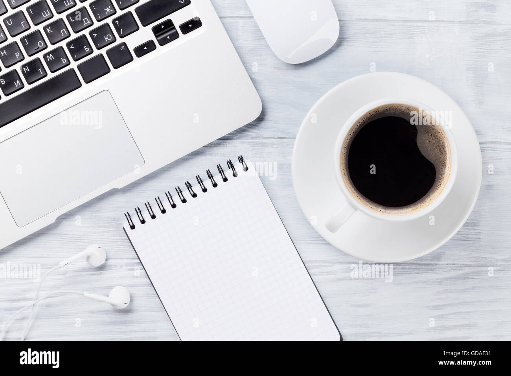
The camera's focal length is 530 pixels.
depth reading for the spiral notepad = 0.40 m.
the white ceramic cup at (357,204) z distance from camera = 0.35 m.
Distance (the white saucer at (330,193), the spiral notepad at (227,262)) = 0.09 m.
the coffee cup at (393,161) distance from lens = 0.37 m.
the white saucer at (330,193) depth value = 0.38 m.
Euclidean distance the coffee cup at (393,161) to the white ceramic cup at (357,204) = 0.05 m.
